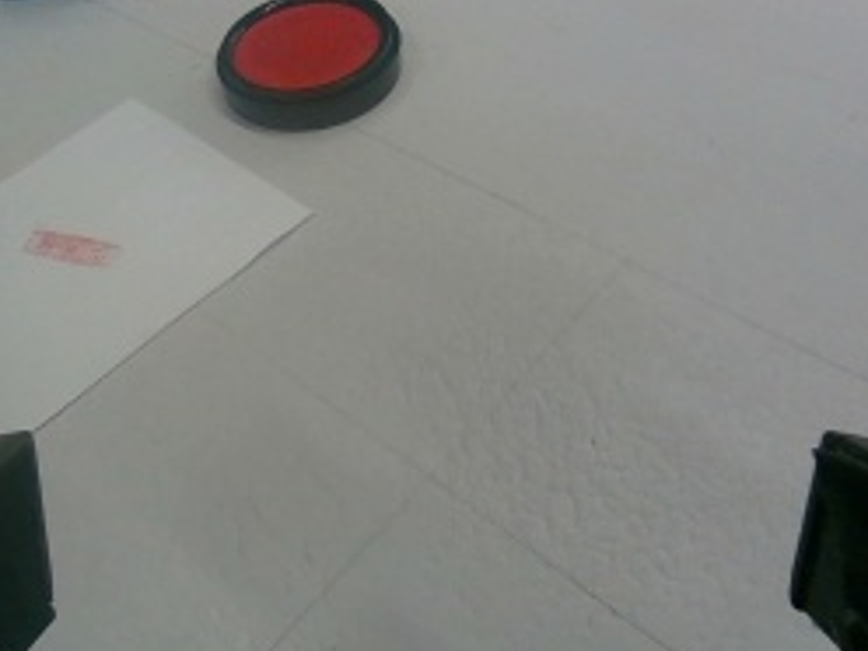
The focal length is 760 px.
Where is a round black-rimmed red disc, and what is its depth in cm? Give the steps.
Location: (309, 50)
Edge pixels: (218, 61), (397, 61)
Span in the image = 397 - 218 = 179 px
Real span: about 6.7 cm
Distance = focal length * real span / span in the image = 760 * 6.7 / 179 = 28.4 cm
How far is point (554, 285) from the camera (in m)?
0.223
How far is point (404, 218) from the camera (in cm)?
24.5
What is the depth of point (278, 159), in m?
0.267
